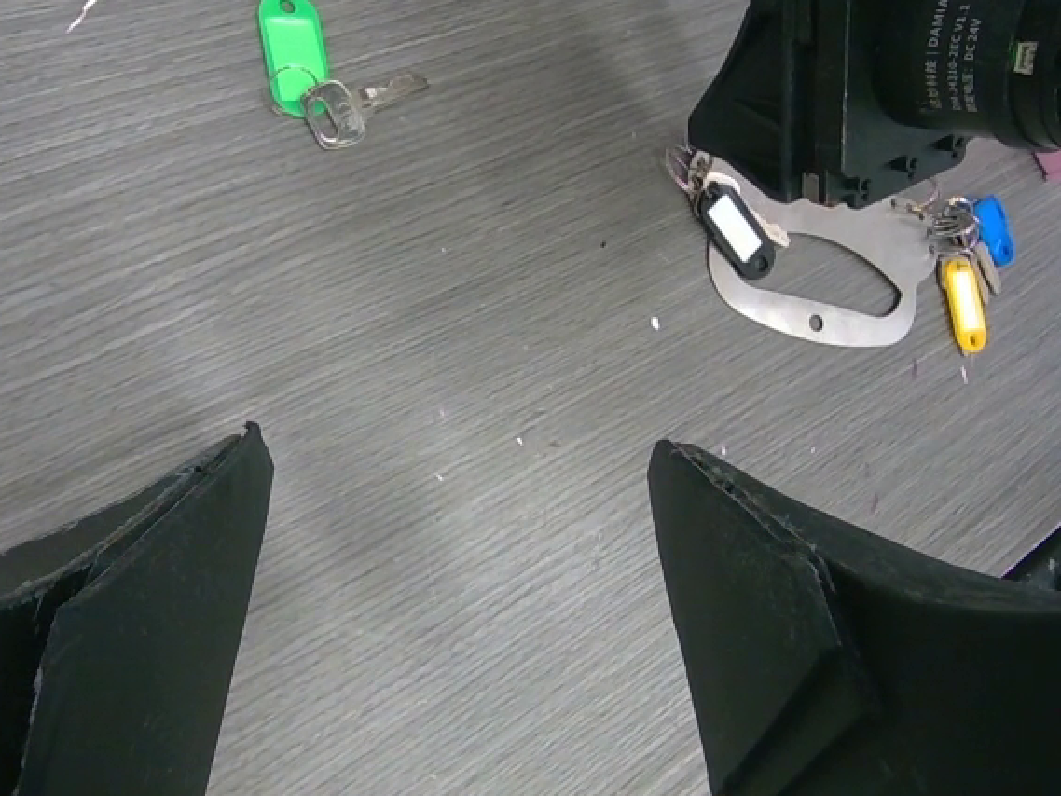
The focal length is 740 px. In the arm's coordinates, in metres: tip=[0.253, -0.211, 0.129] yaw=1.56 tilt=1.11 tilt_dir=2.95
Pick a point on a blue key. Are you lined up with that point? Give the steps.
Blue key: at (992, 226)
Where the gripper would land, going straight down: (356, 484)
Offset right in the image ≈ 0.329 m
Offset up in the image ≈ 0.139 m
Image right, in the arm's axes = (cos(yaw), sin(yaw)) = (cos(1.56), sin(1.56)) = (0.011, 1.000)
Image up, in the arm's axes = (-sin(yaw), cos(yaw)) = (-1.000, 0.011)
Move = offset right × image right + offset up × image up = 0.329 × (0.011, 1.000) + 0.139 × (-1.000, 0.011) = (-0.135, 0.331) m
New position = tip + move = (0.253, -0.211) + (-0.135, 0.331) = (0.118, 0.120) m
Length of the move = √((-0.135)² + 0.331²) = 0.357 m
Lined up (within 0.02 m)? 0.357 ≥ 0.02, so no
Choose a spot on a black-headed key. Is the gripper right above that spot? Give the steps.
Black-headed key: at (737, 226)
Where the gripper would land, going straight down: (356, 484)
Offset right in the image ≈ 0.163 m
Offset up in the image ≈ 0.115 m
Image right, in the arm's axes = (cos(yaw), sin(yaw)) = (cos(1.56), sin(1.56)) = (0.011, 1.000)
Image up, in the arm's axes = (-sin(yaw), cos(yaw)) = (-1.000, 0.011)
Move = offset right × image right + offset up × image up = 0.163 × (0.011, 1.000) + 0.115 × (-1.000, 0.011) = (-0.113, 0.164) m
New position = tip + move = (0.253, -0.211) + (-0.113, 0.164) = (0.140, -0.047) m
Length of the move = √((-0.113)² + 0.164²) = 0.199 m
Lined up (within 0.02 m)? 0.199 ≥ 0.02, so no
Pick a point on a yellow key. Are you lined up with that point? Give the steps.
Yellow key: at (964, 301)
Where the gripper would land, going straight down: (356, 484)
Offset right in the image ≈ 0.304 m
Offset up in the image ≈ 0.095 m
Image right, in the arm's axes = (cos(yaw), sin(yaw)) = (cos(1.56), sin(1.56)) = (0.011, 1.000)
Image up, in the arm's axes = (-sin(yaw), cos(yaw)) = (-1.000, 0.011)
Move = offset right × image right + offset up × image up = 0.304 × (0.011, 1.000) + 0.095 × (-1.000, 0.011) = (-0.092, 0.305) m
New position = tip + move = (0.253, -0.211) + (-0.092, 0.305) = (0.161, 0.094) m
Length of the move = √((-0.092)² + 0.305²) = 0.319 m
Lined up (within 0.02 m)? 0.319 ≥ 0.02, so no
